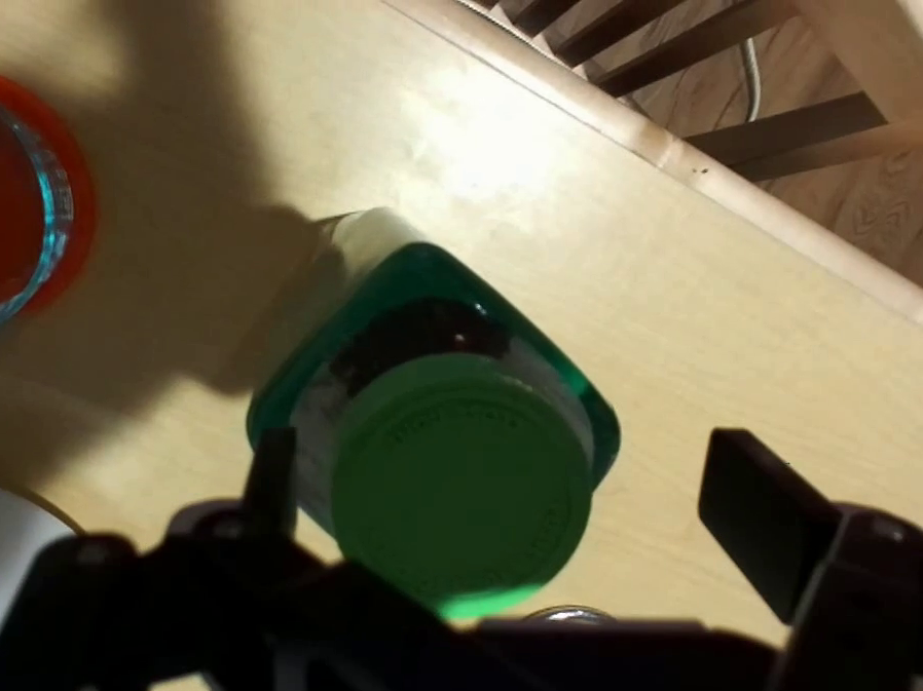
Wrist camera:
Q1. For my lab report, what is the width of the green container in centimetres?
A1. 8.1

